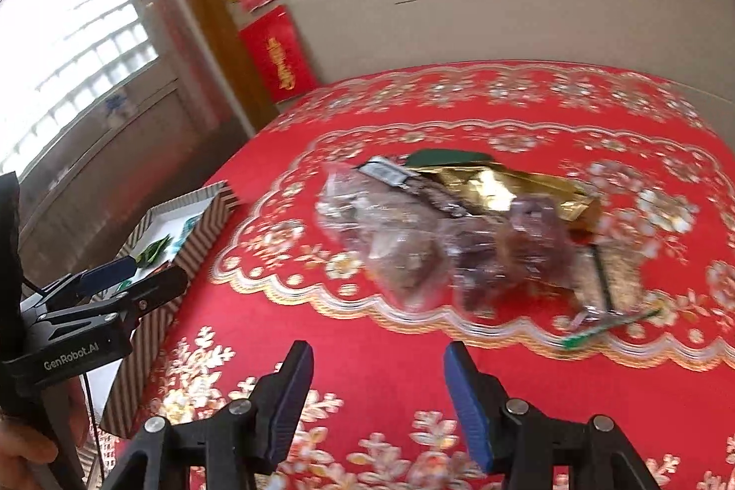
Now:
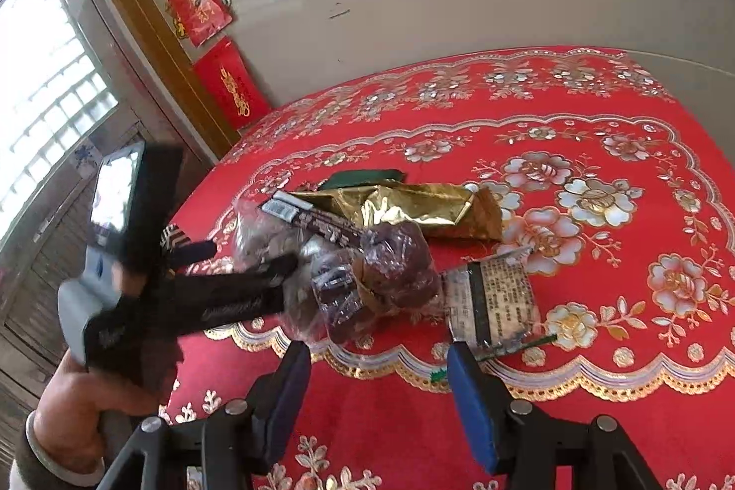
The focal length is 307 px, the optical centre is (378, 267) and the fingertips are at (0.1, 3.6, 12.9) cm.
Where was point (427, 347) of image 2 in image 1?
[548, 318]
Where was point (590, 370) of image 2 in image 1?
[674, 344]
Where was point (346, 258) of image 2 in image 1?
[485, 226]
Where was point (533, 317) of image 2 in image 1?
[643, 294]
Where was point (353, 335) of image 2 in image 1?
[482, 302]
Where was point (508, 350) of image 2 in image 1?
[626, 320]
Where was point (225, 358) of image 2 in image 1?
[306, 324]
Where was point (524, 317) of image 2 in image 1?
[638, 293]
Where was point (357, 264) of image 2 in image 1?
[502, 232]
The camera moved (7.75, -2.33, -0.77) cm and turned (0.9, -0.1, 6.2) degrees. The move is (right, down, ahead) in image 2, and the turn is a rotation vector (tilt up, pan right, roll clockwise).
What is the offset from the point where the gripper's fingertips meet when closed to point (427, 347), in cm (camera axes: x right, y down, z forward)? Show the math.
Match in image 1: (548, 318)
Lens distortion: too large to triangulate
Estimated depth: about 17.0 cm
Right of the camera: about 2.8 cm
Down from the camera: about 4.6 cm
Offset = (right, down, depth) - fingertips = (2.8, 4.6, 17.0) - (0.1, 3.6, 12.9) = (2.7, 1.0, 4.1) cm
Between the fingers? no
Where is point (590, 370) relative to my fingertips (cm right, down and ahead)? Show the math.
Match in image 1: (674, 344)
Lens distortion: too large to triangulate
Estimated depth: about 12.3 cm
Right of the camera: about 10.8 cm
Down from the camera: about 5.3 cm
Offset = (right, down, depth) - fingertips = (10.8, 5.3, 12.3) - (0.1, 3.6, 12.9) = (10.7, 1.7, -0.6) cm
Between the fingers? no
